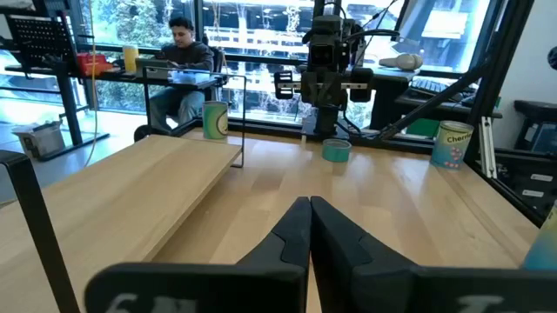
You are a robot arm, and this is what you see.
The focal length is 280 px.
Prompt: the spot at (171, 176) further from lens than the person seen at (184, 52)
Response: no

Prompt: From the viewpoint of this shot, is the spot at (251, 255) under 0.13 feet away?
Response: no

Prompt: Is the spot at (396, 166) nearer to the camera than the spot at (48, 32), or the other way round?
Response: Going with the spot at (396, 166).

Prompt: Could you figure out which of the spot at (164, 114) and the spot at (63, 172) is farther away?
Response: The spot at (164, 114), I'd say.

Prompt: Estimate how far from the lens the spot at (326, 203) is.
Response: 0.3 feet.

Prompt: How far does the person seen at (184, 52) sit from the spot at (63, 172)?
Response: About 4.6 feet, straight-line.

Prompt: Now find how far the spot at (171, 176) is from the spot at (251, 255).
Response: Around 1.3 feet.

